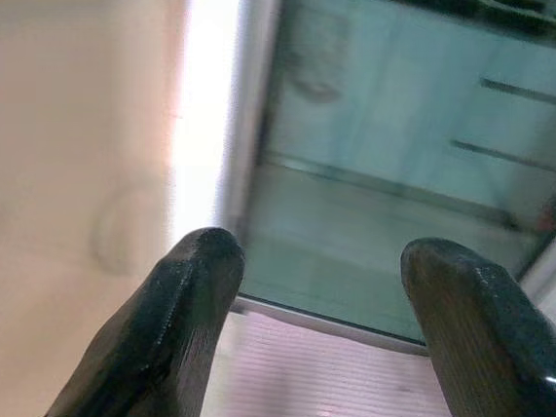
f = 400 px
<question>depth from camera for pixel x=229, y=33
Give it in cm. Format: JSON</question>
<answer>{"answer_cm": 48.0}</answer>
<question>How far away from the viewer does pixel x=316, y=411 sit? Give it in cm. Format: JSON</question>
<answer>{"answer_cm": 79.8}</answer>
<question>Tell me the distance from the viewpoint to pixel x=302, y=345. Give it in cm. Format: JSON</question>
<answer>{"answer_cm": 91.1}</answer>
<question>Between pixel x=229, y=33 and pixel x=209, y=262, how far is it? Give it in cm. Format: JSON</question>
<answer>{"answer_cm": 46.1}</answer>
